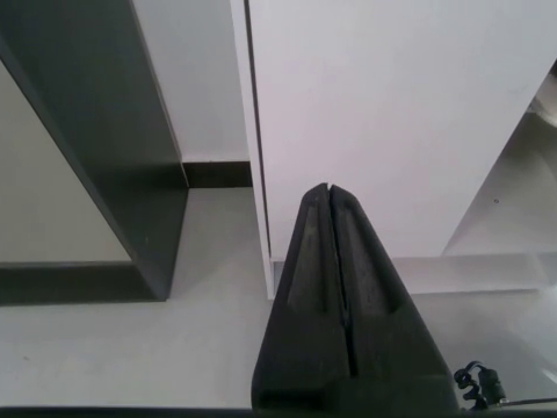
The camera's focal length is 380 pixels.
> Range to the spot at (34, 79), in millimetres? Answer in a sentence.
Relative to the camera, the spot at (34, 79) sits at a depth of 332 millimetres.
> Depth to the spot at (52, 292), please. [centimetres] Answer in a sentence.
Along the camera's viewing axis, the spot at (52, 292) is 63.9 centimetres out.
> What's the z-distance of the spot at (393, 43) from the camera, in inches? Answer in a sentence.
The camera sees the spot at (393, 43) at a depth of 11.6 inches.
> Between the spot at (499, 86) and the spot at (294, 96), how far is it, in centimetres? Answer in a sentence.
Taking depth into account, the spot at (294, 96) and the spot at (499, 86) are 17.9 centimetres apart.
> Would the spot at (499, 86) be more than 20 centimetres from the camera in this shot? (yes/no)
Yes.
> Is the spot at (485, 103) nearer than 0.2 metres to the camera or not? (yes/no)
No.
